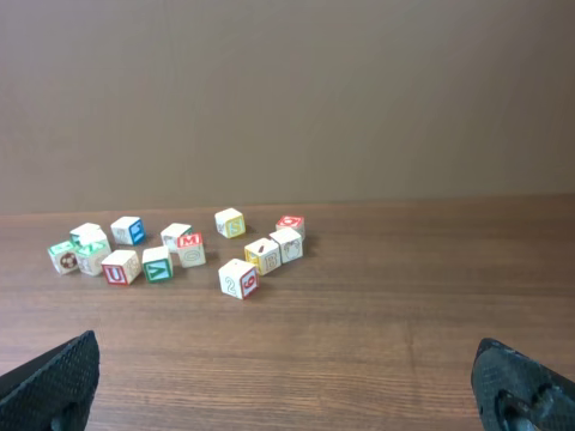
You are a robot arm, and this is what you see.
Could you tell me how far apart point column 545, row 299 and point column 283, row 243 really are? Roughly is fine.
28 cm

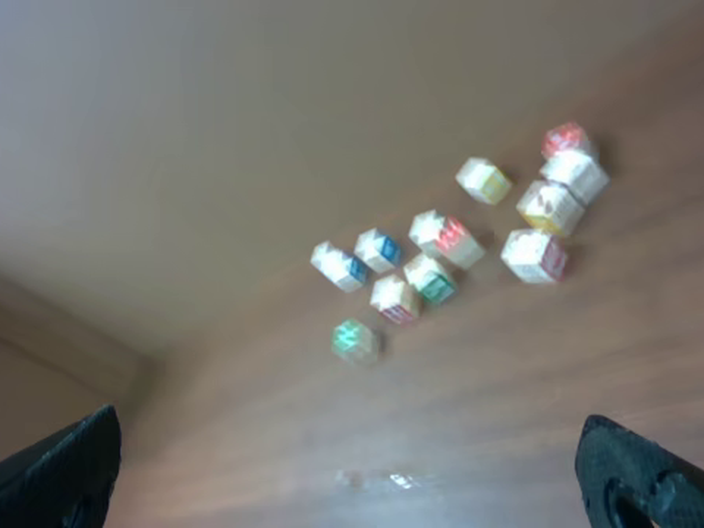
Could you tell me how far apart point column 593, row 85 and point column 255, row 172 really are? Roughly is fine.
43 cm

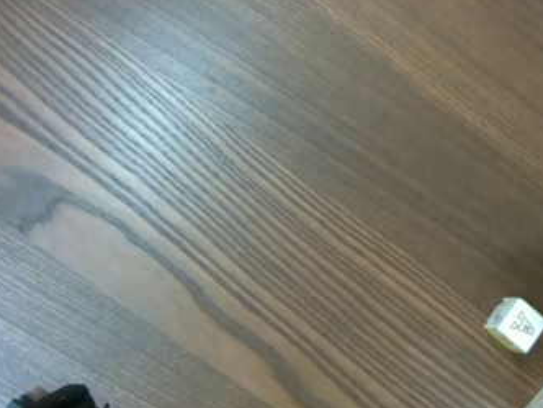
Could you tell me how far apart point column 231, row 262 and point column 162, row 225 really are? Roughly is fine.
6 cm

